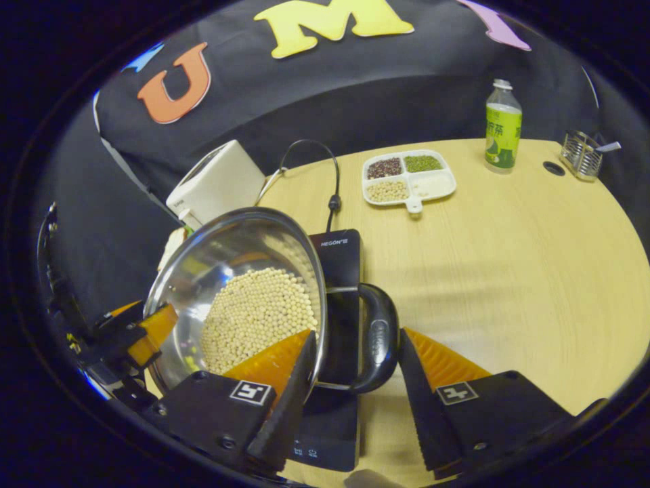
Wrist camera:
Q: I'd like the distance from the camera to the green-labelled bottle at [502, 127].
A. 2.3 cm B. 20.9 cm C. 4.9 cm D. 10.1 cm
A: B. 20.9 cm
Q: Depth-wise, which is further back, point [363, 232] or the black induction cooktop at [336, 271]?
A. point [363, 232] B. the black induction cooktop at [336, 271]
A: A. point [363, 232]
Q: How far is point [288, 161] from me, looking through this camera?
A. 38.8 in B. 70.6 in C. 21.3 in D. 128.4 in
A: C. 21.3 in
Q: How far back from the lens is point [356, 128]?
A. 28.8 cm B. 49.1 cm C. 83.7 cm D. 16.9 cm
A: B. 49.1 cm
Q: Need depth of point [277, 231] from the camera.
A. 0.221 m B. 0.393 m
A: A. 0.221 m
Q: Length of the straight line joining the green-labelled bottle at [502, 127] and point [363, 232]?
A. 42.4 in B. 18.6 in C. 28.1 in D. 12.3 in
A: D. 12.3 in
